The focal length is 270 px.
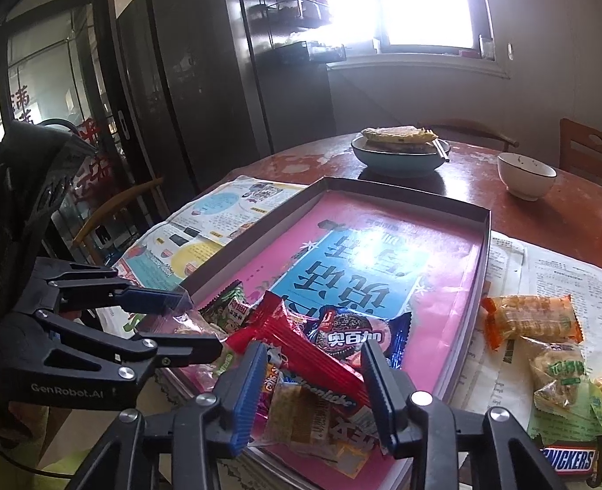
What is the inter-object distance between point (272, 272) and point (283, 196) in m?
0.20

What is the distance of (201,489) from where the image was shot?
38mm

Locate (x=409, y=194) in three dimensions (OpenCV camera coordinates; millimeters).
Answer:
(128, -63, 302)

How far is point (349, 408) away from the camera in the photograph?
109 millimetres

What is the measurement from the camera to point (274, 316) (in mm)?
137

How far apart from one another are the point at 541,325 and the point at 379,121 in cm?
133.0

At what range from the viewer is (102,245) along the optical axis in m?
1.21

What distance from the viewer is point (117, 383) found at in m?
0.08

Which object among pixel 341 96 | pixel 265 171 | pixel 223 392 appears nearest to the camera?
pixel 223 392

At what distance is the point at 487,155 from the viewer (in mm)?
529

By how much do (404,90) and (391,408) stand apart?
1392 mm

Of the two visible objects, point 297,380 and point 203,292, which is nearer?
point 297,380

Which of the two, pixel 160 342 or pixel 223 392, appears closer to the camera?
pixel 223 392

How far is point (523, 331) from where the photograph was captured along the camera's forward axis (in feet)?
0.45

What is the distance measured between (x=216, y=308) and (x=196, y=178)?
1176 mm

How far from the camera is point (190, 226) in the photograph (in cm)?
41.4

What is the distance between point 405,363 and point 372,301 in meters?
0.06

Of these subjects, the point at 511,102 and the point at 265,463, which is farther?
the point at 511,102

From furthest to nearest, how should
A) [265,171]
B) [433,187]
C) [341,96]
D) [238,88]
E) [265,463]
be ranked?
[341,96], [238,88], [265,171], [433,187], [265,463]

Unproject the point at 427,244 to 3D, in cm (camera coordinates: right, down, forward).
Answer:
(12.9, -0.3, 25.5)

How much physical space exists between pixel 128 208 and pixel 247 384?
5.837 ft

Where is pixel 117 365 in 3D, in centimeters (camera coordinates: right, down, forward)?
(-7.7, 4.7, 8.5)

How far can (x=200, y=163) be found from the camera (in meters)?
1.15
